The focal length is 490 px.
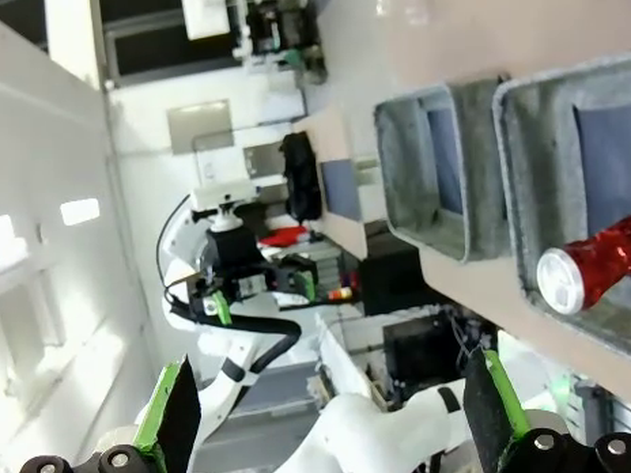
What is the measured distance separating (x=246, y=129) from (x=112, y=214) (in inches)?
70.54

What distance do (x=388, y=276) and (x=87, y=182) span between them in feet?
11.800

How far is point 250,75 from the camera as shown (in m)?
5.510

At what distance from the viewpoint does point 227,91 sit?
5514 mm

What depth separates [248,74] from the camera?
5500mm

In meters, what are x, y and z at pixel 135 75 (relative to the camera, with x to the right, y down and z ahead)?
(-2.086, -1.889, 5.360)

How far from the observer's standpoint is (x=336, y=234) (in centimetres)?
216.9

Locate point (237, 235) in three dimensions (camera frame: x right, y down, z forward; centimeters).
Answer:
(-9.2, -0.1, 58.6)

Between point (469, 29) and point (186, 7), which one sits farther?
point (186, 7)

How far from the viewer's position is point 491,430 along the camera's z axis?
0.115m

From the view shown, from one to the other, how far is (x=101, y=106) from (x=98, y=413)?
351.6 centimetres

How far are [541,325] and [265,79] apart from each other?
17.630 feet

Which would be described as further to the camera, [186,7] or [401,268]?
[186,7]

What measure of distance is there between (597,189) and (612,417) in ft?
1.361

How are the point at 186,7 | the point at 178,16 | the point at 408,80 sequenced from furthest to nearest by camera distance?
the point at 178,16 > the point at 186,7 > the point at 408,80

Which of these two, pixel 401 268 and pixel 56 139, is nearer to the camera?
pixel 401 268

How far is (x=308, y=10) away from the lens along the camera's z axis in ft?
15.011

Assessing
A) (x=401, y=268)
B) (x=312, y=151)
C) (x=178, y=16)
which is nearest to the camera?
(x=401, y=268)

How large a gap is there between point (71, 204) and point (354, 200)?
2.941 metres

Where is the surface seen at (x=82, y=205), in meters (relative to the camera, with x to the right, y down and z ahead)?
(-2.087, -0.276, 4.139)

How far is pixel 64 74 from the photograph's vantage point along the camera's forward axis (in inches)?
162.82

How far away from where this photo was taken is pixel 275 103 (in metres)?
5.569

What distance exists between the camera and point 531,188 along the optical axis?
0.467 meters
